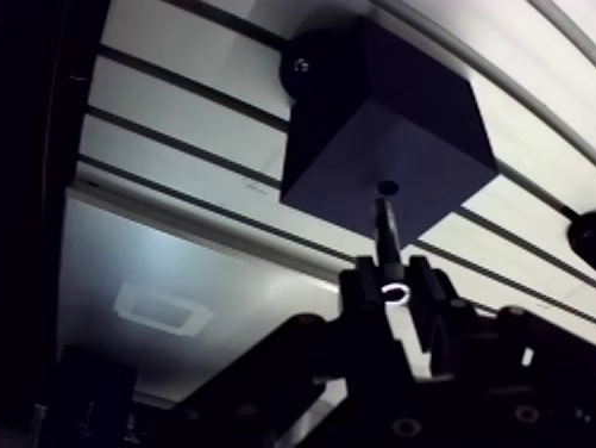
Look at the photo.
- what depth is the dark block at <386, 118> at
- 173 mm or so.
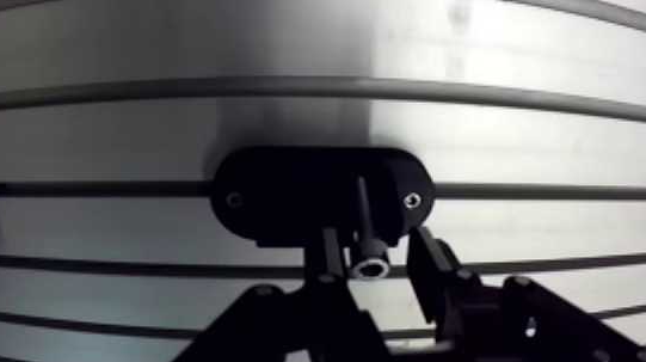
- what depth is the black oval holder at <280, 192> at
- 202 mm or so.
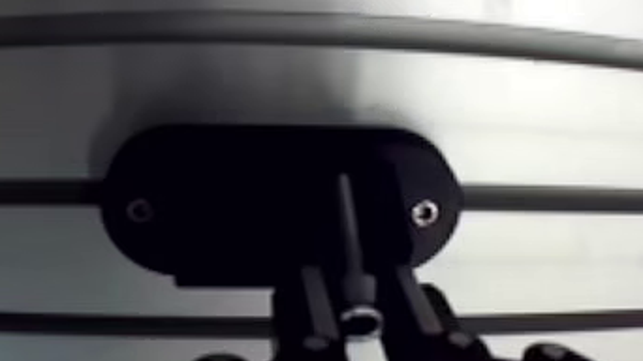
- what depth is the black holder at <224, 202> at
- 199 mm or so.
